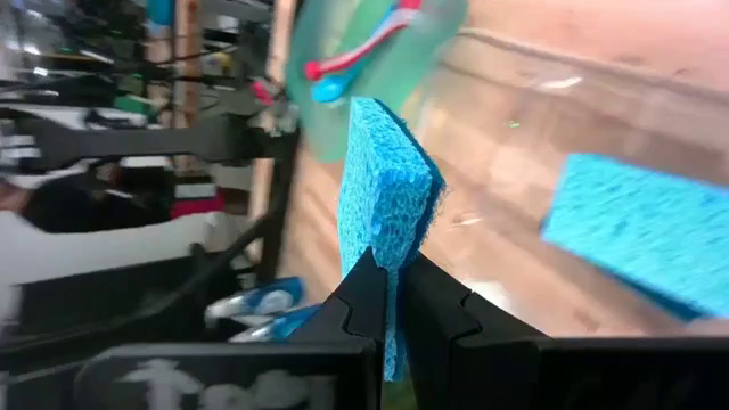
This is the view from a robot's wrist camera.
1. camera to the point at (640,174) distance pls
Measure in mm. Answer in a sentence.
As far as I can tell, the point at (640,174) is 203mm from the camera.
2. Can you tell how far the point at (146,201) is from the camera, in mm? Answer in a sentence.
As far as I can tell, the point at (146,201) is 1779mm from the camera.
3. I'd like to know which is nearer the camera: the point at (673,325) or the point at (515,43). Answer in a sentence.
The nearer to the camera, of the point at (673,325) and the point at (515,43), is the point at (673,325).
4. What's the range from the camera to the point at (481,236), in mm? Tell me briefly.
The point at (481,236) lies at roughly 368mm from the camera.
5. Tell me the distance from the viewpoint to the point at (376,156). Measure in mm. Tell me briefly.
The point at (376,156) lies at roughly 98mm from the camera.
6. how about the point at (447,263), is it farther than 200mm from the camera
(yes/no)
Yes.
